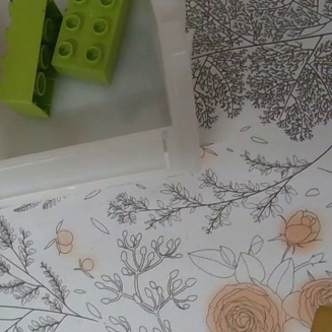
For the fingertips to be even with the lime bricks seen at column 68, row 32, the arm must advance 6.5 in.
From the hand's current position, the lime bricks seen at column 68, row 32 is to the left.
